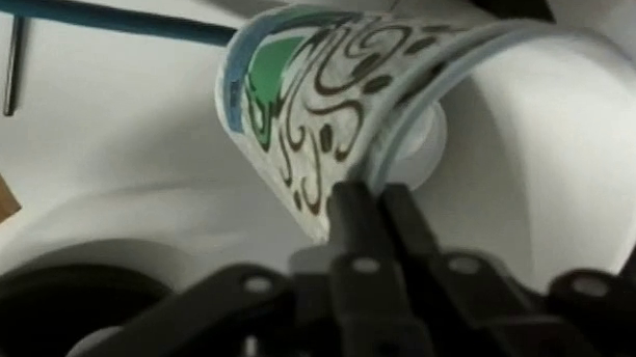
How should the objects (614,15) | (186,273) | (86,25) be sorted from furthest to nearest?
(614,15) > (186,273) > (86,25)

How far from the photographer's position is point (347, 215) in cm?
15.4

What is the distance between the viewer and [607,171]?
20.2 cm

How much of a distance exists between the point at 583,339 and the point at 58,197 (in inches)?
9.76

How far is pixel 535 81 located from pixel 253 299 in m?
0.123

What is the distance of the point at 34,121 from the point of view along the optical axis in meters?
0.287

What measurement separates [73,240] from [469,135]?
0.179m

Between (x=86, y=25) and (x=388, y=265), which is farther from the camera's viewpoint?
(x=86, y=25)

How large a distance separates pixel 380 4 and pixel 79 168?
0.152m

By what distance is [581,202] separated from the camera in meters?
0.208

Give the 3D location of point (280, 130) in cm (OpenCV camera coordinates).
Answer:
(-1.1, -1.3, 20.7)

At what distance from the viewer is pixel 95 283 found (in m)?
0.319

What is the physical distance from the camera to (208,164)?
339 millimetres

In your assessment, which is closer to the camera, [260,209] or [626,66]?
[626,66]

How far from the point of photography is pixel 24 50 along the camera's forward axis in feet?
0.889

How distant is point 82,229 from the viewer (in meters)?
0.321

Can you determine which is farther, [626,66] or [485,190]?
[485,190]

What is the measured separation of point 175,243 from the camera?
35.0 centimetres

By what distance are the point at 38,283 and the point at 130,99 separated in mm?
86

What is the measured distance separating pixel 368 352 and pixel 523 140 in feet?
0.438

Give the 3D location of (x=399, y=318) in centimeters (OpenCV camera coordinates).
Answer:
(1.1, 1.9, 10.9)

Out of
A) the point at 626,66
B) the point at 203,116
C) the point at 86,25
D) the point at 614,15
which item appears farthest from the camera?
the point at 614,15

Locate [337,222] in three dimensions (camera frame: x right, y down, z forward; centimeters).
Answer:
(0.4, 0.9, 15.6)
